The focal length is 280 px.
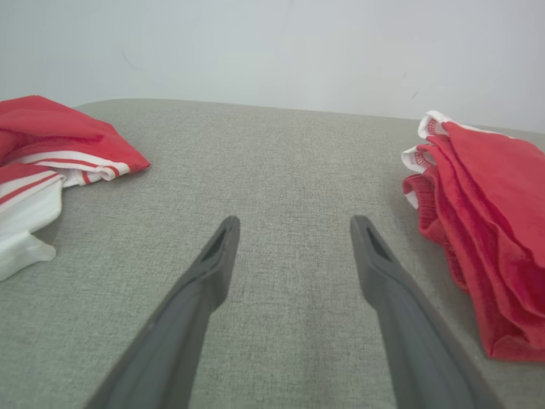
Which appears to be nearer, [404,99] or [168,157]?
[168,157]

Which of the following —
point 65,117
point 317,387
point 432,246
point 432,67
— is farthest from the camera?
point 432,67

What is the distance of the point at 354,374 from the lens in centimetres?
13.9

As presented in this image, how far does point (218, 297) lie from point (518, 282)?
0.16 m

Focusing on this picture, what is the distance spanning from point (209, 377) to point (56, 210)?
17.5cm

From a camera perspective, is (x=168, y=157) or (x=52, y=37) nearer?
(x=168, y=157)

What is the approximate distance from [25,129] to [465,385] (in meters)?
0.31

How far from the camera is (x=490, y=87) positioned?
0.55m

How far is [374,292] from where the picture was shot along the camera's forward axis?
0.08 meters

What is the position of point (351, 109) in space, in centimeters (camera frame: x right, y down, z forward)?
(17.5, -20.9, 60.2)

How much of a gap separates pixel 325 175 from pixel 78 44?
2.025 ft

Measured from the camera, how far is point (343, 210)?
22.2 centimetres

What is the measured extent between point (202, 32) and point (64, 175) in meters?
0.43

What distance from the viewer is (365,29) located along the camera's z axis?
51.7cm

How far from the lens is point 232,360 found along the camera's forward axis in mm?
145

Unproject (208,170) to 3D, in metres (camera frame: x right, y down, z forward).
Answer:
(-0.059, -0.032, 0.262)

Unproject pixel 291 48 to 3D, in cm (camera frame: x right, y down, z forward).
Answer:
(3.8, -30.8, 54.7)

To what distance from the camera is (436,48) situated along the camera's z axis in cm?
52.1

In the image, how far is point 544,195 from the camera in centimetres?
16.4

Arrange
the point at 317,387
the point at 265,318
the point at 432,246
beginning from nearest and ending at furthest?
the point at 317,387
the point at 265,318
the point at 432,246

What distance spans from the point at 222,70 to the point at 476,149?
521mm

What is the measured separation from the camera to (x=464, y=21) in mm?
490

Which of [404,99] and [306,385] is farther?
[404,99]
